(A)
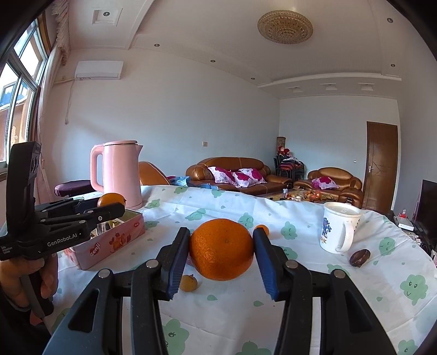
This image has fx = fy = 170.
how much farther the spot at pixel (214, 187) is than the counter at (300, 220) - 141 cm
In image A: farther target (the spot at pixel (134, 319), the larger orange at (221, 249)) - The larger orange at (221, 249)
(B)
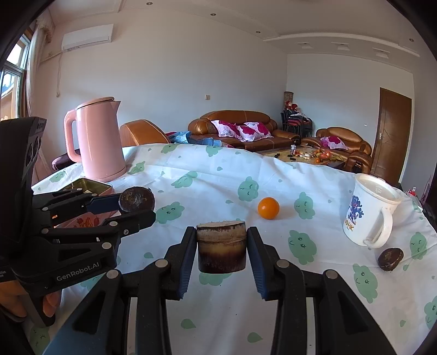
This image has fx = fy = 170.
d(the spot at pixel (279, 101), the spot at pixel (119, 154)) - 448 cm
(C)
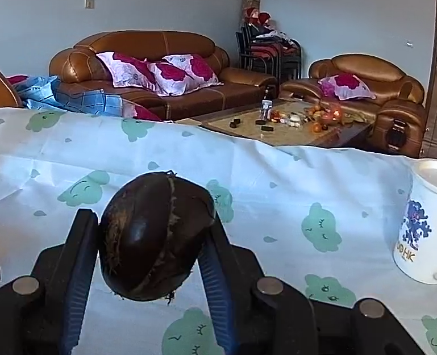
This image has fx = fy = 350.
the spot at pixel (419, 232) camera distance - 29 cm
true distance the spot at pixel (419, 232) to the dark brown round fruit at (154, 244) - 28 cm
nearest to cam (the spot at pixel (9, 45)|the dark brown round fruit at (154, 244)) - The dark brown round fruit at (154, 244)
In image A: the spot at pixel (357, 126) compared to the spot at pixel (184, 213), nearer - The spot at pixel (184, 213)
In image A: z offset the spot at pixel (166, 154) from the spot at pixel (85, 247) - 250 cm
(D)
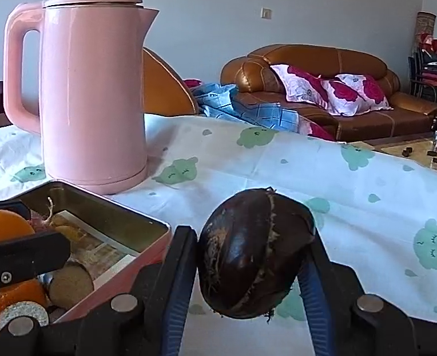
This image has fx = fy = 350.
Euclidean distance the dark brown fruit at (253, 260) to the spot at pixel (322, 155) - 35 cm
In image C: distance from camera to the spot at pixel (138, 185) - 11 cm
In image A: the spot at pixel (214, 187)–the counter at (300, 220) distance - 144 cm
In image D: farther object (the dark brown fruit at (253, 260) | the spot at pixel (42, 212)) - The spot at pixel (42, 212)
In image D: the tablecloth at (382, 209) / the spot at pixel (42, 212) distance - 36 cm
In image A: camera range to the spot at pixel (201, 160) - 316 cm
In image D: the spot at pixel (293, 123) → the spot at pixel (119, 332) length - 160 cm
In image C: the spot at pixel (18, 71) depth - 227 cm
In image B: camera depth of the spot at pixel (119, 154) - 41 cm
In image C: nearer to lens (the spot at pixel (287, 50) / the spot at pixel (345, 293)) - The spot at pixel (345, 293)
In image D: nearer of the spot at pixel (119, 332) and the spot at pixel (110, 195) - The spot at pixel (119, 332)
